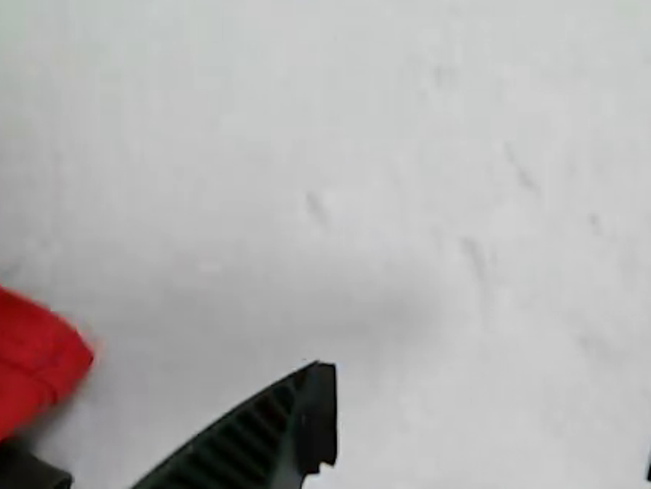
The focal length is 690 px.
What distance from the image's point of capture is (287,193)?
0.642 feet

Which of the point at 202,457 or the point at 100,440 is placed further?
the point at 100,440

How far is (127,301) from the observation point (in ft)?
0.663

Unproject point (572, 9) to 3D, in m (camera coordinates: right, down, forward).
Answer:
(0.066, -0.062, 0.186)

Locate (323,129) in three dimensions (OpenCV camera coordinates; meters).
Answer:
(0.000, -0.032, 0.195)

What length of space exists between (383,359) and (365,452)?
0.026 m

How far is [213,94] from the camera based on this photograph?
20.2 centimetres

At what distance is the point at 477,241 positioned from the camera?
7.27 inches

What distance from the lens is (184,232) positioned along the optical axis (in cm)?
20.1

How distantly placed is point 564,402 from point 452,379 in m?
0.030

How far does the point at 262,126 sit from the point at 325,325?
2.31 inches

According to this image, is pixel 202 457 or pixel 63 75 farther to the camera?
pixel 63 75

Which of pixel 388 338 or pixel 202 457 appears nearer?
pixel 202 457

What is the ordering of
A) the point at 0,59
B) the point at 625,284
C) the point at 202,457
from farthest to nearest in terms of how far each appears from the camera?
the point at 0,59
the point at 625,284
the point at 202,457

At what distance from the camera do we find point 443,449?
18.2 centimetres

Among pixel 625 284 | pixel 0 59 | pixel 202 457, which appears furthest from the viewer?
pixel 0 59

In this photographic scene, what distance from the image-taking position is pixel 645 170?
0.179 m

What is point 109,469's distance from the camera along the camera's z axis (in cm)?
19.9

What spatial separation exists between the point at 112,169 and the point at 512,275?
4.63 inches

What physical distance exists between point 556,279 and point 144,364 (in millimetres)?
117

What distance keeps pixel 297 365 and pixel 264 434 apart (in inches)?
3.23

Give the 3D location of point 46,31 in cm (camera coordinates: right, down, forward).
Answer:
(-8.2, -6.2, 21.4)

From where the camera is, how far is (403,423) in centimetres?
18.4
